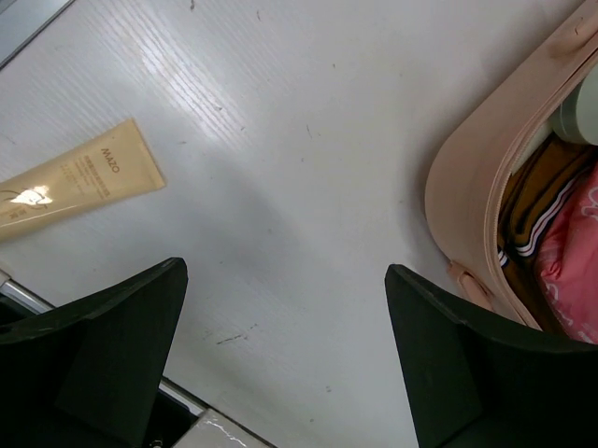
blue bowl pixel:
blue bowl not visible
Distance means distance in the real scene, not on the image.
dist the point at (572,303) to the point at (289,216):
0.247m
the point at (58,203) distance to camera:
0.248m
